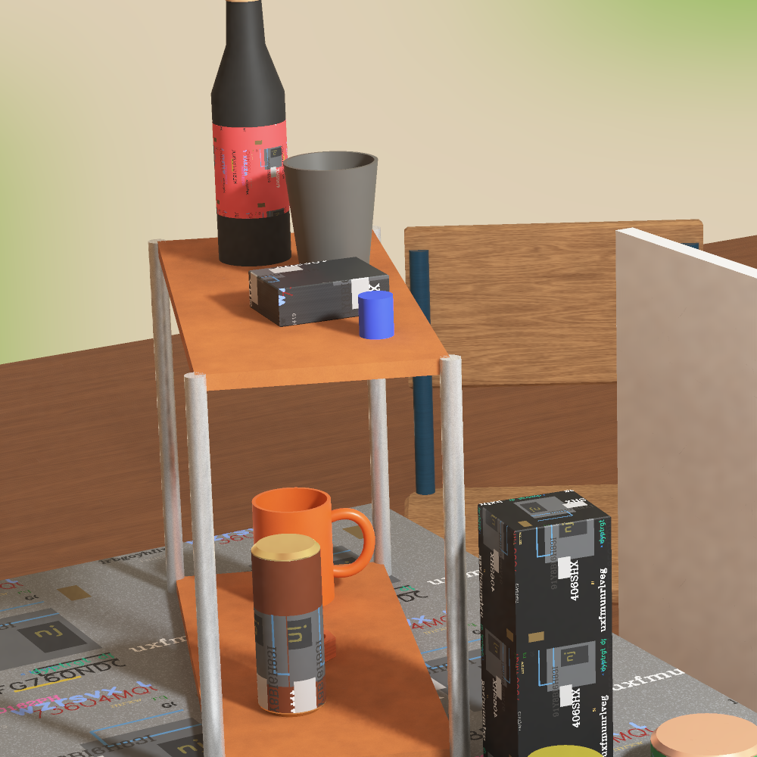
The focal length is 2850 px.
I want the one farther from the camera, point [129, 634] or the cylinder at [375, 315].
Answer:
The more distant is point [129, 634].
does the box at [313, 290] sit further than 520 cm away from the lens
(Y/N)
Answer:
N.
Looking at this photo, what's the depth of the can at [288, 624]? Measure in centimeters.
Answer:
About 217 cm from the camera.
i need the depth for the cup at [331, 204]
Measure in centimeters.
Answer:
Close to 221 cm.
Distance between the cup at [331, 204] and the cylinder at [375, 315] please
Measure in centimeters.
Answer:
Somewhere around 15 cm.
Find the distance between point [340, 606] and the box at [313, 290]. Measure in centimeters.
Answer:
Just about 38 cm.
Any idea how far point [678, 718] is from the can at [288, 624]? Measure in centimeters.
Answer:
They're about 30 cm apart.
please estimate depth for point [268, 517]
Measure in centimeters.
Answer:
It's about 239 cm away.
